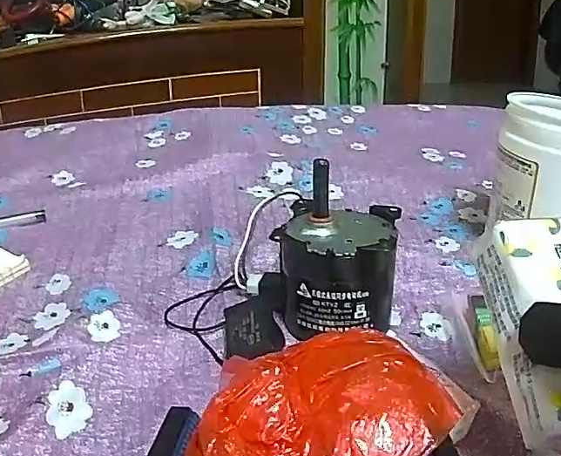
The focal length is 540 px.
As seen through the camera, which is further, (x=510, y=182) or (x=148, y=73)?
(x=148, y=73)

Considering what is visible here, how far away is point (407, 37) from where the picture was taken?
4.053ft

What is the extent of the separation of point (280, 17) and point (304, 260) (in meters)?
1.029

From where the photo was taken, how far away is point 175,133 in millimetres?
569

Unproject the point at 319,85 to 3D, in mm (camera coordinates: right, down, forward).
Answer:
(88, -333, 1228)

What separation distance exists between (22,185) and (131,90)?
700 mm

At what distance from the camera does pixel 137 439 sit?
0.670ft

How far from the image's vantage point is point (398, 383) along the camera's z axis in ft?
0.328

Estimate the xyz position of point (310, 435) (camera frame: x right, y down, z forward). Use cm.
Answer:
(0.5, 3.7, 9.1)

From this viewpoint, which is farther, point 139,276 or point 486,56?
point 486,56

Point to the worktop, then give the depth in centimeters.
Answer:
(152,196), 43.3 centimeters

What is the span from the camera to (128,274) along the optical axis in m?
0.323

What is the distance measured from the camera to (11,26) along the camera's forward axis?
1.085 metres

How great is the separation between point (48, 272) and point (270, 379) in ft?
0.883

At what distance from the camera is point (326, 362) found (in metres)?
0.106

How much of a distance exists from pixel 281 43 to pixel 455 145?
2.258 feet

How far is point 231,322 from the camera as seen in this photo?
0.836 feet

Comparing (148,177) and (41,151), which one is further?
(41,151)
